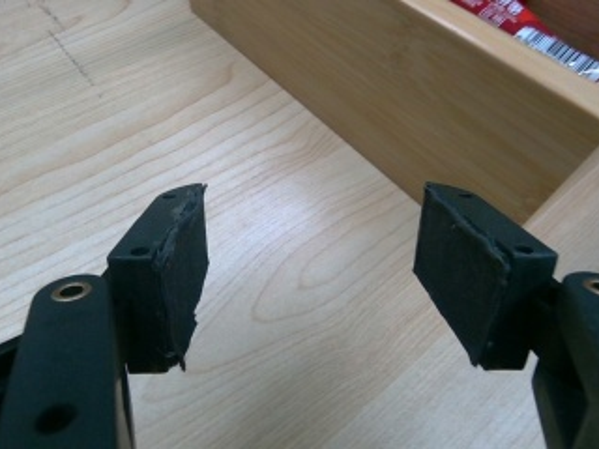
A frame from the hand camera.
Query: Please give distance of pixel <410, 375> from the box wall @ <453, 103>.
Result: 9.4 cm.
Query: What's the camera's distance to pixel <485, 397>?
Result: 13.9 cm.
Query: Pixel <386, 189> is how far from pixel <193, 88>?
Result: 11.5 cm.
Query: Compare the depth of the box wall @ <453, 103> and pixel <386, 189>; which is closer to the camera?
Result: The box wall @ <453, 103>.
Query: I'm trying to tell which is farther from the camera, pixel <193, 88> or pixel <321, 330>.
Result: Pixel <193, 88>.
